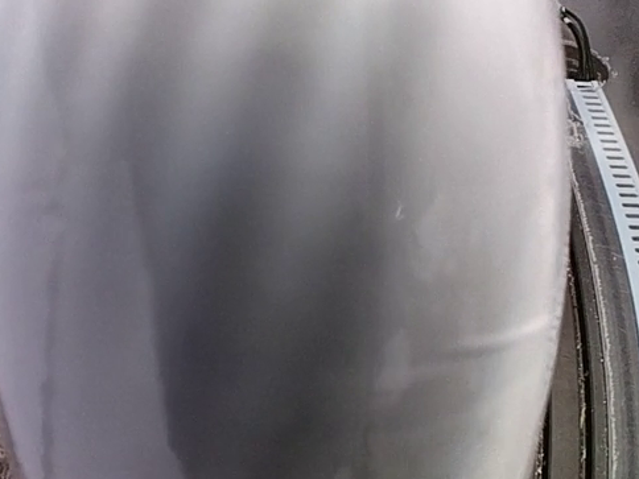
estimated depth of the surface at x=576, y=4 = 0.510m.
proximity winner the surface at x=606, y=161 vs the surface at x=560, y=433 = The surface at x=560, y=433.
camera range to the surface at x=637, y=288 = 0.273m.
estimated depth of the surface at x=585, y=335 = 0.265m.
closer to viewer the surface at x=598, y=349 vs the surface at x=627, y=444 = The surface at x=627, y=444.
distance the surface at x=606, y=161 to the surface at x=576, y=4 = 0.326m.
